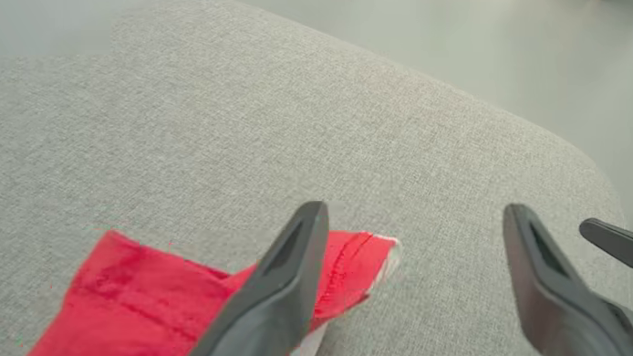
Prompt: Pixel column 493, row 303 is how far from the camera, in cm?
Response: around 24.9 centimeters

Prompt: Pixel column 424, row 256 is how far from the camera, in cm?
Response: around 26.4 centimeters

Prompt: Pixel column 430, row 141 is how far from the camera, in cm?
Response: around 34.5 centimeters

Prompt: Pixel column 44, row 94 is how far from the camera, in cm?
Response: around 33.6 centimeters

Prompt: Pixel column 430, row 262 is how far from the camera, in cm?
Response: around 26.2 centimeters

